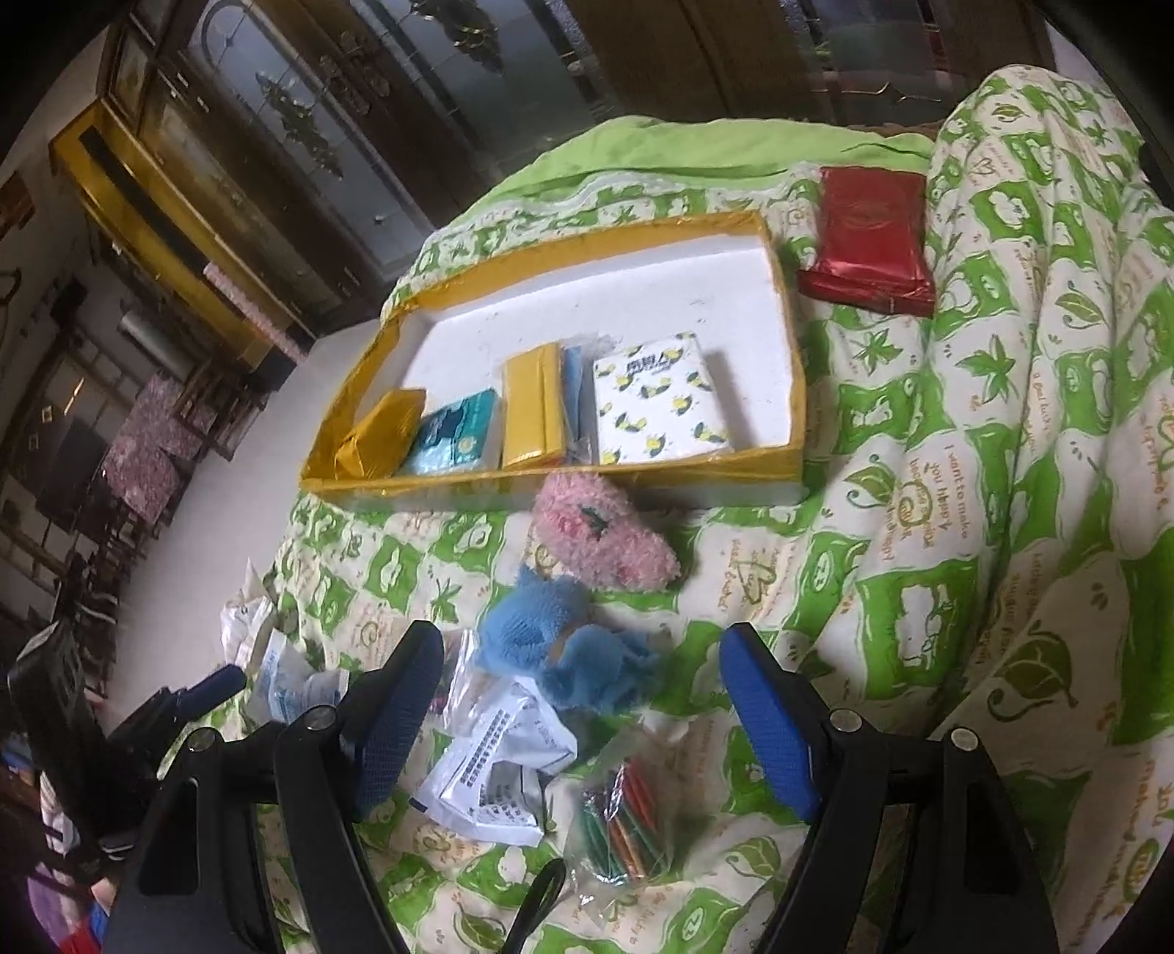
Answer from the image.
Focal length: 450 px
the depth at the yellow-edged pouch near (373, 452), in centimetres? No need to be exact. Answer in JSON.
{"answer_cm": 23}

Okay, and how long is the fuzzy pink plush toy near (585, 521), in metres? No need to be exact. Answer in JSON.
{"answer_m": 0.06}

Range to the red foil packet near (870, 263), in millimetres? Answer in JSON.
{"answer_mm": 178}

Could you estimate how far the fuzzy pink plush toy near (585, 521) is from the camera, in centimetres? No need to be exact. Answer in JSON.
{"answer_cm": 16}

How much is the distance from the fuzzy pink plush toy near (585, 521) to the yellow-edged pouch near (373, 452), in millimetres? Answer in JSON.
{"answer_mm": 143}

